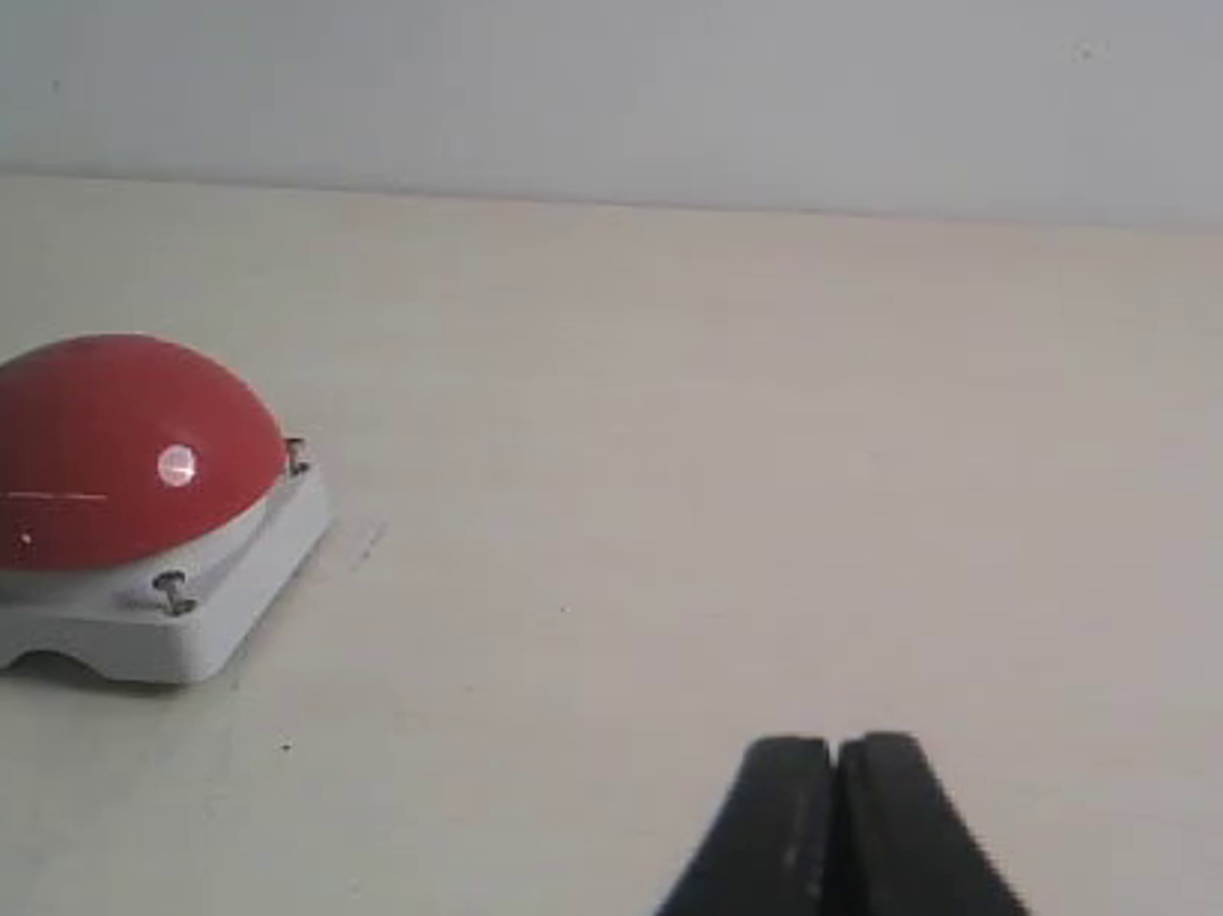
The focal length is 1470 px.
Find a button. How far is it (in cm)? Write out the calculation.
Pixel: (93, 458)
Edge pixels: (108, 677), (139, 336)
Span in the image = √((139 − 108)² + (677 − 336)²) = 342 px
Actual span ≈ 9.4 cm
Distance = focal length × actual span ÷ span in the image = 1470 × 9.4 ÷ 342 = 40.4 cm
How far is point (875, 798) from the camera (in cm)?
10.4
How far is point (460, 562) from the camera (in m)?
0.45
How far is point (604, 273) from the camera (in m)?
0.63
